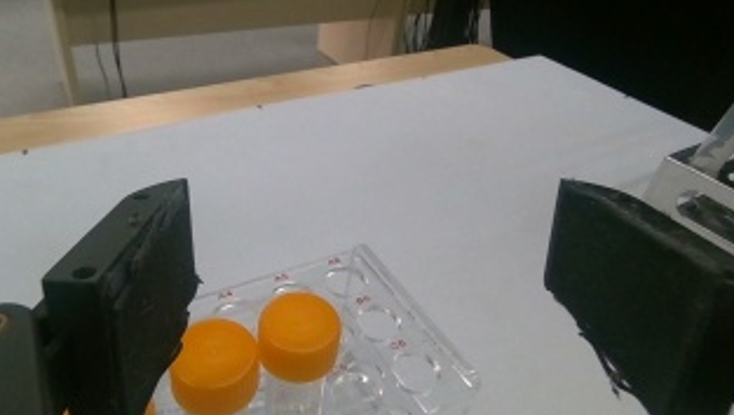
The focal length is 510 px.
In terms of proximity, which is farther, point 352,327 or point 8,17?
point 8,17

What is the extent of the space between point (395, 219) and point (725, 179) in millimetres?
198

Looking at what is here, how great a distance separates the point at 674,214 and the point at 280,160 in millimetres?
274

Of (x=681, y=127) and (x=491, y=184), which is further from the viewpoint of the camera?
(x=681, y=127)

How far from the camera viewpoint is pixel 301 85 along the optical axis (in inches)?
22.13

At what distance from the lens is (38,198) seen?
32.7cm

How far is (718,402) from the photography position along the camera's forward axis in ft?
0.24

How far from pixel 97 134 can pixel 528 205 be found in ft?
1.20

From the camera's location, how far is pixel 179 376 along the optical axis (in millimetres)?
110

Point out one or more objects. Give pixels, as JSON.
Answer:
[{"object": "clear plastic tube rack", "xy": [385, 369]}]

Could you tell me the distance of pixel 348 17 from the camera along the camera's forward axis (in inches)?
69.73

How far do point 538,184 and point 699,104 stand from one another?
0.88 m

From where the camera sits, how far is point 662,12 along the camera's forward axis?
111.6 centimetres

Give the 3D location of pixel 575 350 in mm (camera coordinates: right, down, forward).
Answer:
(114, 79, 292)

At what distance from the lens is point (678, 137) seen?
53.0 cm

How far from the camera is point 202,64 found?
2.15 m

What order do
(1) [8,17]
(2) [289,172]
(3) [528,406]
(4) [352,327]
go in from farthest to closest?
(1) [8,17]
(2) [289,172]
(3) [528,406]
(4) [352,327]

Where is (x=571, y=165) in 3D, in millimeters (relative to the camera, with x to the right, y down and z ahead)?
(175, -37, 458)
